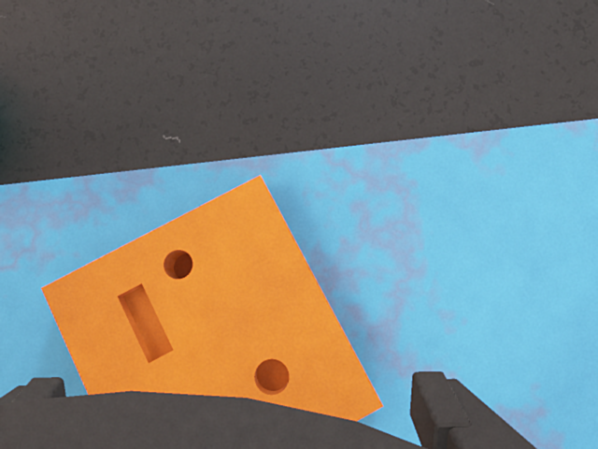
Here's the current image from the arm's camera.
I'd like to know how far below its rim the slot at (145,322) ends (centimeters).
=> about 0.5 centimeters
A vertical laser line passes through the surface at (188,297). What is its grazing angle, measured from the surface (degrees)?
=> about 90 degrees
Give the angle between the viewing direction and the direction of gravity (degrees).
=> about 9 degrees
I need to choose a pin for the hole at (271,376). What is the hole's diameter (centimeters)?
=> about 1.1 centimeters
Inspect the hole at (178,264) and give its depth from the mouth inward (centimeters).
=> about 1.4 centimeters
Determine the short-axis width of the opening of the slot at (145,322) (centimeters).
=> about 0.9 centimeters
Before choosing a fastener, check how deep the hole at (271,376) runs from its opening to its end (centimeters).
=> about 0.7 centimeters
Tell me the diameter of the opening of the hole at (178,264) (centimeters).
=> about 1.0 centimeters
